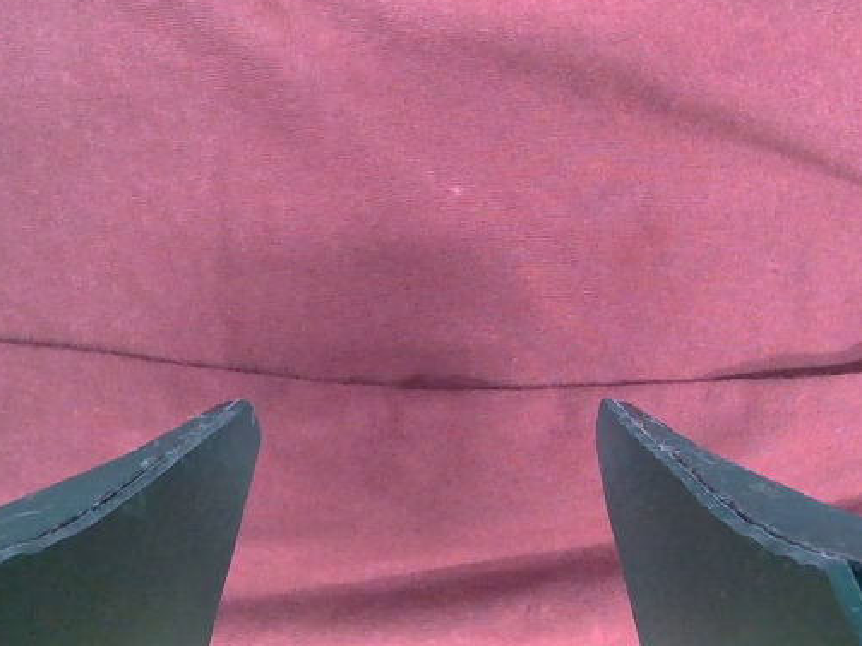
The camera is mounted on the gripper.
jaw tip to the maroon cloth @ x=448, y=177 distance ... 2.7 inches
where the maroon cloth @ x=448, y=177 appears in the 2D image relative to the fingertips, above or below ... above
